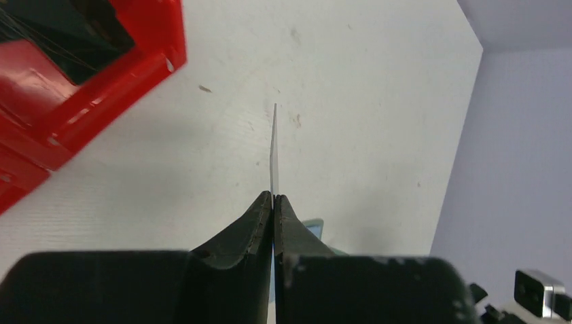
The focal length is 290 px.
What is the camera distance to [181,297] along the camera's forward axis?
0.112ft

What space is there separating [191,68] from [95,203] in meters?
0.138

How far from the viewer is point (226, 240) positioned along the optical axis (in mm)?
85

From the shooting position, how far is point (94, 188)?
0.228 meters

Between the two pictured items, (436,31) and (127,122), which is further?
(436,31)

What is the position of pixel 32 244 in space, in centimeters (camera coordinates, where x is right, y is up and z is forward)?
(-18.3, -6.0, 20.8)

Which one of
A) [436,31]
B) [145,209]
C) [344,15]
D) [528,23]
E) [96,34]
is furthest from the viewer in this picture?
[528,23]

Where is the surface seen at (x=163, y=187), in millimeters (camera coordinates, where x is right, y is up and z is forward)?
(-111, -23, 264)

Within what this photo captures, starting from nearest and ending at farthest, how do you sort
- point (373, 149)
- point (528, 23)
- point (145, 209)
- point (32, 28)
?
1. point (32, 28)
2. point (145, 209)
3. point (373, 149)
4. point (528, 23)

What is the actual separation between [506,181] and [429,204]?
199 millimetres

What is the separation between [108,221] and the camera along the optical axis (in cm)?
23.9

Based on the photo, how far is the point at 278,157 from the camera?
0.352m

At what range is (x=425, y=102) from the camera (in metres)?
0.589

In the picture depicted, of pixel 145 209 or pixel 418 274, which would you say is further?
pixel 145 209

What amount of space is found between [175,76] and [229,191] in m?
0.126

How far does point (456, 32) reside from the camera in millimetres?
629

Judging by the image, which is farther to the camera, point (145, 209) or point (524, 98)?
point (524, 98)

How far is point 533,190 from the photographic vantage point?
0.667 m

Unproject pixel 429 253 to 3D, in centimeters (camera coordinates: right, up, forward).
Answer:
(38.6, -24.6, 78.2)

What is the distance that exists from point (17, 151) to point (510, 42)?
92.9 centimetres

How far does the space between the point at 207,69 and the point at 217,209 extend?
0.140 m

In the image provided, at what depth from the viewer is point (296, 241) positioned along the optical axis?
0.276ft

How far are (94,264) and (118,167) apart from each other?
236mm
